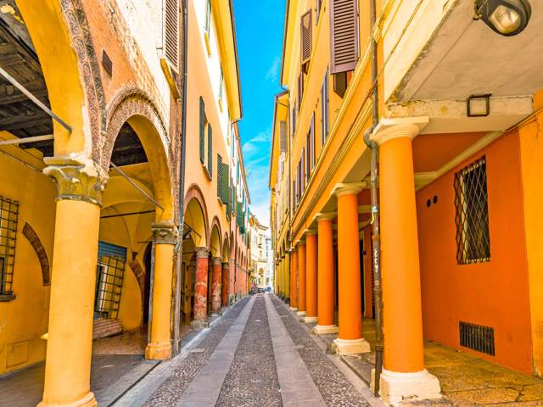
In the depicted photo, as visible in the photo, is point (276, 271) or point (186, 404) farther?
point (276, 271)

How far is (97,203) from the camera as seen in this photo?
191 inches

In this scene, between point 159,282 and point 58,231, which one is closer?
point 58,231

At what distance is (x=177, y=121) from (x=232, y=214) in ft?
55.1

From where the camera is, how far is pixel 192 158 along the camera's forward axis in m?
11.0

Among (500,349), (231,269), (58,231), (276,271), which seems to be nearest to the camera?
(58,231)

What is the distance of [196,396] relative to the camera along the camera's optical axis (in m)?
5.59

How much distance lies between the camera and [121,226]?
1322 centimetres

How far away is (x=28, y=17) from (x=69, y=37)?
0.39 m

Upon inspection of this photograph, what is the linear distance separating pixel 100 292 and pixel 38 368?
16.4ft

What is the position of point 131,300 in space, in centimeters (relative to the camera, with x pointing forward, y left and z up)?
(1377, 457, -318)

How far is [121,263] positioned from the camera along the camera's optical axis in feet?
44.3

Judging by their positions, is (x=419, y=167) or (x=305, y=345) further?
(x=305, y=345)

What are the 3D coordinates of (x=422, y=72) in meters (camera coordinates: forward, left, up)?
(4.55, -1.64, 1.42)

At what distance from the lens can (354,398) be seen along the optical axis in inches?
206

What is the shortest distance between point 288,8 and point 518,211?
15248mm

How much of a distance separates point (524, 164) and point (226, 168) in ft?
49.0

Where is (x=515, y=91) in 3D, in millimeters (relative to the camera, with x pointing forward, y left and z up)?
(5031, -2921, 1336)

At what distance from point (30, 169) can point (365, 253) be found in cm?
1060

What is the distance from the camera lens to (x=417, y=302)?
504cm

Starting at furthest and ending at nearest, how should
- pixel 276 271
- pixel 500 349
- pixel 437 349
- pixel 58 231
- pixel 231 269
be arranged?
pixel 276 271 → pixel 231 269 → pixel 437 349 → pixel 500 349 → pixel 58 231

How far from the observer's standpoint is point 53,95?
4488 millimetres

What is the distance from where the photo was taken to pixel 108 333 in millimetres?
12023
